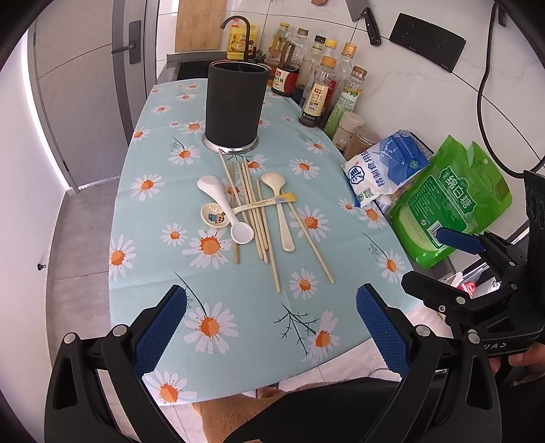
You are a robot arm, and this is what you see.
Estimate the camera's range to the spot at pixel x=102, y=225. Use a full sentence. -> Along the camera's viewing axis, the spot at pixel x=102, y=225 is 44.2 inches out.
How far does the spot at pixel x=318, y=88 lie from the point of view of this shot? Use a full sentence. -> Looking through the camera, the spot at pixel x=318, y=88 is about 16.5 inches away.
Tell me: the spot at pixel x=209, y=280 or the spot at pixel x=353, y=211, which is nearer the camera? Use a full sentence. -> Between the spot at pixel x=353, y=211 and the spot at pixel x=209, y=280, the nearer to the camera turns out to be the spot at pixel x=209, y=280.
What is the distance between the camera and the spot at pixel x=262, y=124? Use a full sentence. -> Looking through the camera, the spot at pixel x=262, y=124 is about 18.4 inches away.
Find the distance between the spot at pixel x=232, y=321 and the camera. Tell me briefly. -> The spot at pixel x=232, y=321 sits 8.7 inches from the camera.
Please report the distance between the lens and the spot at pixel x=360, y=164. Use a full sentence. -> The distance between the lens and the spot at pixel x=360, y=164 is 14.7 inches.
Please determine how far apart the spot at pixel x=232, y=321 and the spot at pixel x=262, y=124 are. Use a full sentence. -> Taking depth into account, the spot at pixel x=232, y=321 and the spot at pixel x=262, y=124 are 17.2 inches apart.
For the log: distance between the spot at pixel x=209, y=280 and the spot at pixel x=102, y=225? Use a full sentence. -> The vector from the spot at pixel x=209, y=280 to the spot at pixel x=102, y=225 has a length of 56.6 inches.
